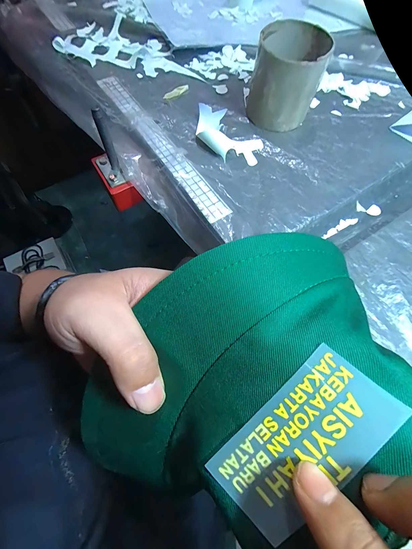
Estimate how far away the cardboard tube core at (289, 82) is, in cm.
33.8
